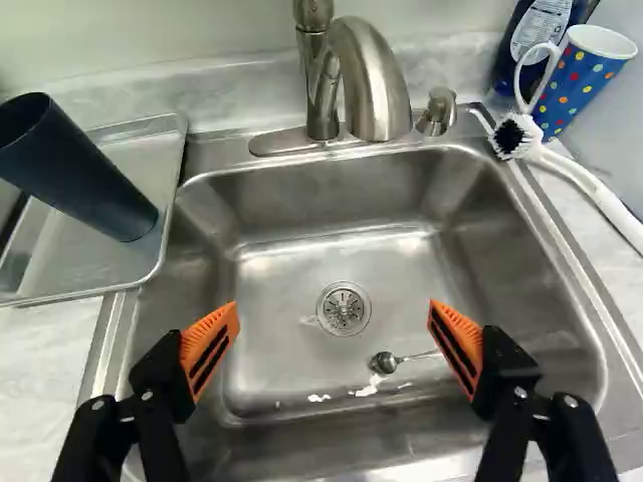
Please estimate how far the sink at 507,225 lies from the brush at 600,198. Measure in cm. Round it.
about 12 cm
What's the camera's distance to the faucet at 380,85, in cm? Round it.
about 17 cm
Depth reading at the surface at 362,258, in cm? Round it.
about 55 cm
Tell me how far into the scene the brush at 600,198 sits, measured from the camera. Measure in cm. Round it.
about 34 cm
